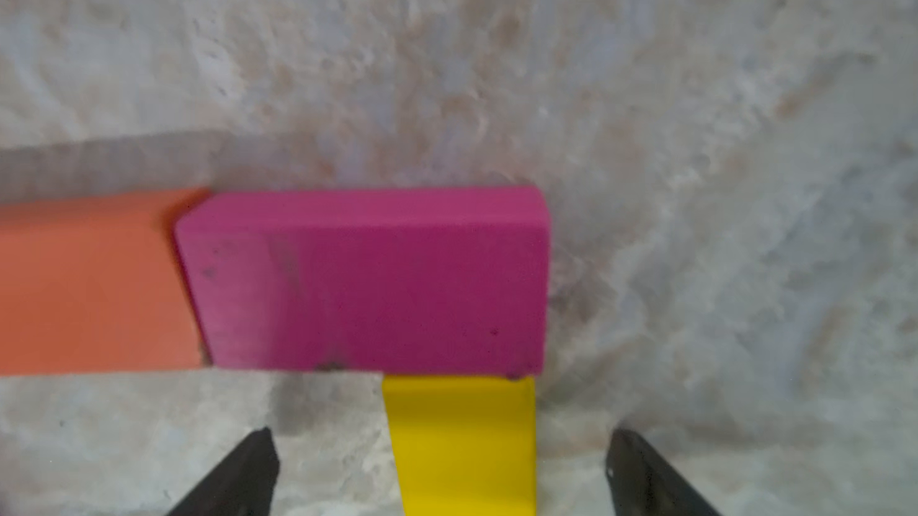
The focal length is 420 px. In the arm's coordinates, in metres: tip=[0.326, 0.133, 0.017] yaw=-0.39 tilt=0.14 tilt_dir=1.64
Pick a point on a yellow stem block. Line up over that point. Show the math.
Yellow stem block: pixel (465, 476)
Spot straight below the gripper: (453, 455)
Gap right in the image ≈ 0.003 m
Gap up in the image ≈ -0.002 m
Image right, in the arm's axes = (cos(yaw), sin(yaw)) = (cos(-0.39), sin(-0.39)) = (0.925, -0.380)
Image up, in the arm's axes = (-sin(yaw), cos(yaw)) = (0.380, 0.925)
Move = gap right × image right + gap up × image up = 0.003 × (0.925, -0.380) + (-0.002) × (0.380, 0.925) = (0.002, -0.003) m
Target = tip + move = (0.326, 0.133) + (0.002, -0.003) = (0.328, 0.130) m
Distance to move = √(0.002² + (-0.003)²) = 0.004 m
Lined up before moving (within 0.02 m)? 0.004 < 0.02, so yes
